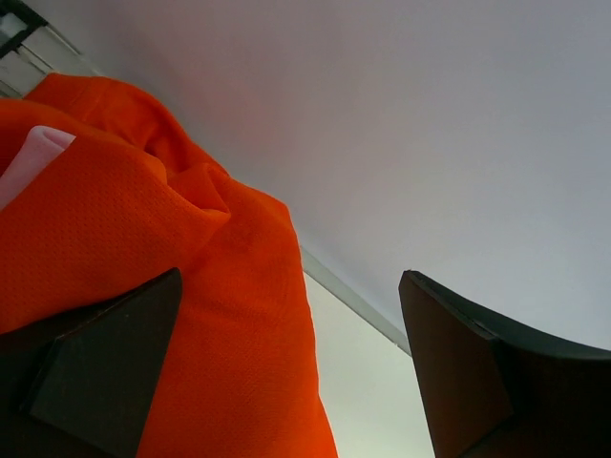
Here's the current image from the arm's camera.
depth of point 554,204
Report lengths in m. Maybe 0.278 m.
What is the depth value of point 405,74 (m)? It's 0.218 m away.
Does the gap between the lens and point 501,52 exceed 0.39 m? No.
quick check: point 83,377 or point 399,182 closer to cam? Point 83,377.
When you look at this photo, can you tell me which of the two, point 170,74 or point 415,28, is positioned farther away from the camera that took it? That would be point 170,74.
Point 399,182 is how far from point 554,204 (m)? That's roughly 0.117 m.
